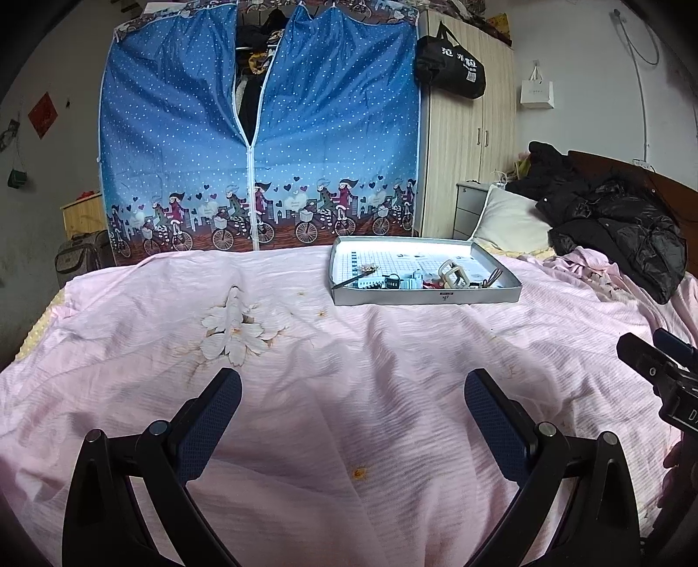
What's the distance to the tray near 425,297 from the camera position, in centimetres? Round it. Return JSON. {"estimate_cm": 42}
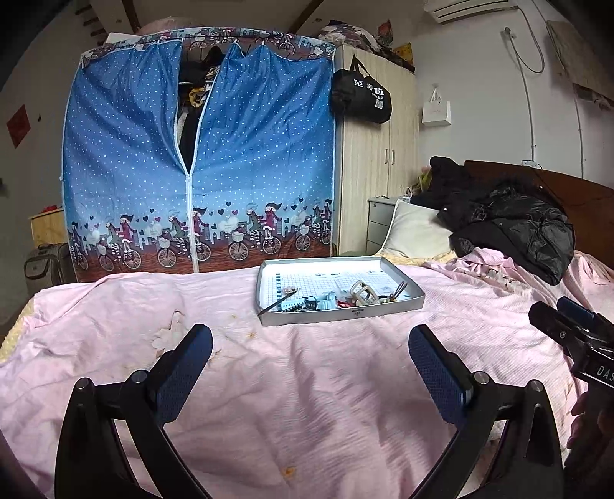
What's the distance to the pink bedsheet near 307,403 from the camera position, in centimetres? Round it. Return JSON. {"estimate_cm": 25}
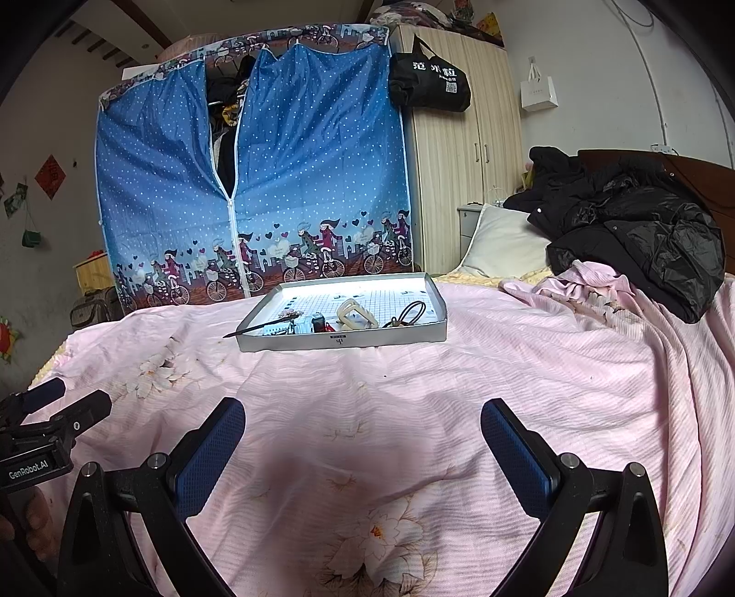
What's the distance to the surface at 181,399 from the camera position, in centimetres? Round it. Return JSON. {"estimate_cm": 33}
